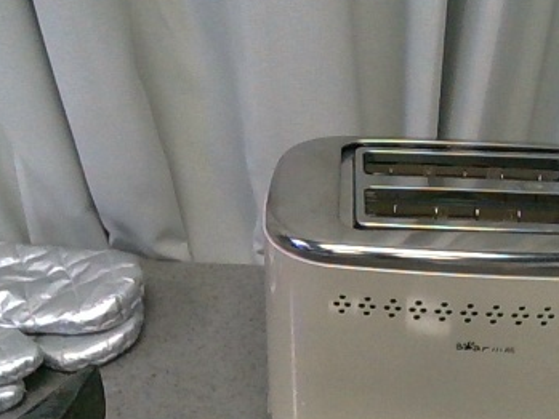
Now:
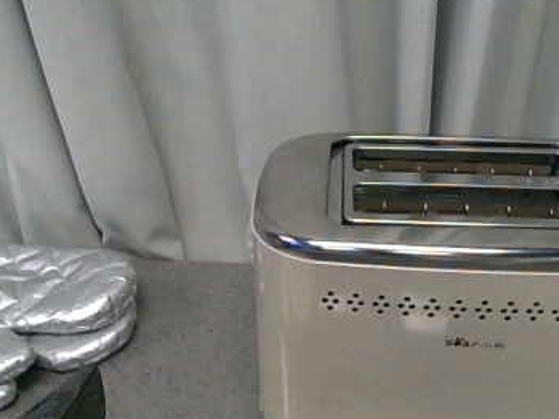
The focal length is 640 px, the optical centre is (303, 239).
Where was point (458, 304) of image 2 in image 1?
[470, 309]
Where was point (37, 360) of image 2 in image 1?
[45, 361]
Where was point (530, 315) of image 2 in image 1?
[541, 320]
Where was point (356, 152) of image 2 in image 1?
[366, 156]
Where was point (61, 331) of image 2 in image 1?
[69, 332]
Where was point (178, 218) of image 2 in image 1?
[185, 219]
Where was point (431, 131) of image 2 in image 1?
[439, 135]
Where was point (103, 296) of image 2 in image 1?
[111, 297]
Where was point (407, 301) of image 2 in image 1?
[419, 305]
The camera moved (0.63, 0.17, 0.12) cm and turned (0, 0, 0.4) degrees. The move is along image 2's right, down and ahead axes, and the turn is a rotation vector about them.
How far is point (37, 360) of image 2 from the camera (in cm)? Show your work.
In image 1: (45, 361)
Lens distortion: small
Without the rotation = (45, 361) rotated by (0, 0, -0.4) degrees = (46, 363)
Parallax in x = 46 - 37 = 9 px, too small to triangulate
Estimated depth ≈ 49.8 cm
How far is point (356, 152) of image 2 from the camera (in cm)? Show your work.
In image 1: (366, 156)
Lens distortion: small
Without the rotation = (366, 156) rotated by (0, 0, -0.4) degrees = (365, 156)
Parallax in x = 365 - 356 = 9 px, too small to triangulate
Estimated depth ≈ 42.8 cm
